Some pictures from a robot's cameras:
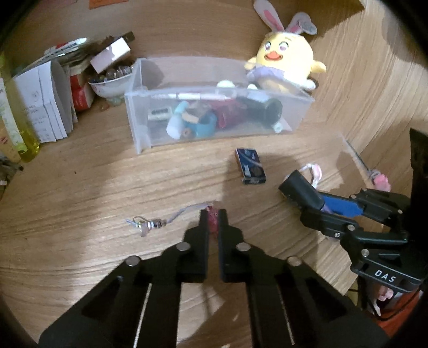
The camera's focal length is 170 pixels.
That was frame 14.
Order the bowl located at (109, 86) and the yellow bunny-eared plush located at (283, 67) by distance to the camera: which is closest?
bowl
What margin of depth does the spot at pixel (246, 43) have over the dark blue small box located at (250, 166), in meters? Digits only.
0.149
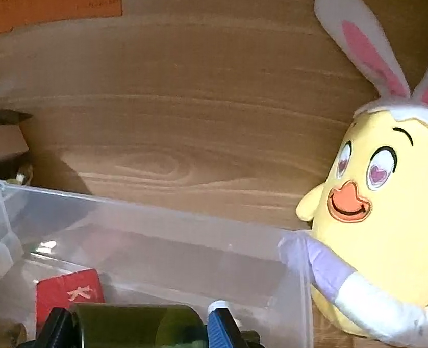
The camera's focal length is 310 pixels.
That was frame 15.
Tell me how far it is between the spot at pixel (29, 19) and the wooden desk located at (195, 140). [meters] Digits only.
0.211
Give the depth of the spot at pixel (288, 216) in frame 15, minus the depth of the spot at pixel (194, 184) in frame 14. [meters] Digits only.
0.165
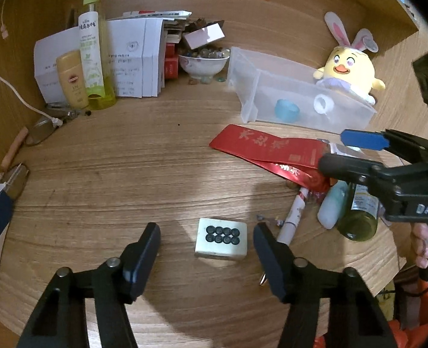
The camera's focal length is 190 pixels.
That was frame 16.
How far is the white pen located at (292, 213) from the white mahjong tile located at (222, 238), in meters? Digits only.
0.065
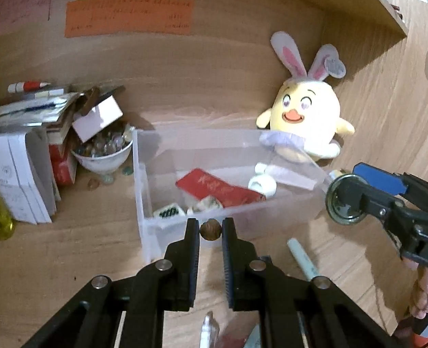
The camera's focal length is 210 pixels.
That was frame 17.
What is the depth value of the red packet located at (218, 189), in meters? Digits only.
0.308
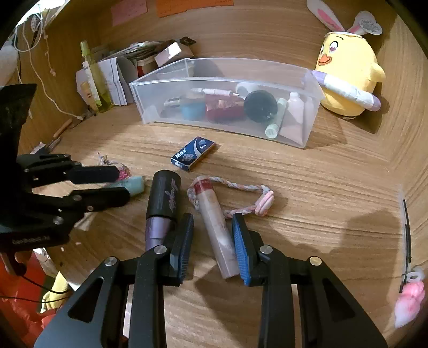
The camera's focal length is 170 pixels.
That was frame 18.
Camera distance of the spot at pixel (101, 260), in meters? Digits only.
0.112
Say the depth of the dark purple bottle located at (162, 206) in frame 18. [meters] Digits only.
0.118
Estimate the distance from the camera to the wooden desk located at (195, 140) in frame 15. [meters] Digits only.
0.306
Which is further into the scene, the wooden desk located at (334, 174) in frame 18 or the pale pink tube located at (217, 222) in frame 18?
wooden desk
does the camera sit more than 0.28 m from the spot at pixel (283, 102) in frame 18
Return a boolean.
False
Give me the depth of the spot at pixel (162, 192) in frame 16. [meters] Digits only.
0.154
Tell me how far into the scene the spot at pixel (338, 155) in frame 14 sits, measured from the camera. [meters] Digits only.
0.251
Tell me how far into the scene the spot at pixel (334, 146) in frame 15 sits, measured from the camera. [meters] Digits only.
0.298
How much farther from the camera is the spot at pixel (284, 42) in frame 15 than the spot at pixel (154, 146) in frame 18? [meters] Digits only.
0.052
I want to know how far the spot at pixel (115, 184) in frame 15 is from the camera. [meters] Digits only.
0.328
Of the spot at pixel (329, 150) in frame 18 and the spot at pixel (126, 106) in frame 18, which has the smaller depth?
spot at pixel (329, 150) in frame 18
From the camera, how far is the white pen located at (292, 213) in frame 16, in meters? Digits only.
0.140
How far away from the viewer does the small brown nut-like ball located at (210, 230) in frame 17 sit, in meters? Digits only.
0.119
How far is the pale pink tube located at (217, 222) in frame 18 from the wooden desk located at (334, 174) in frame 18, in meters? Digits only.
0.146
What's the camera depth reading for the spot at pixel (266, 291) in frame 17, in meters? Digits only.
0.065
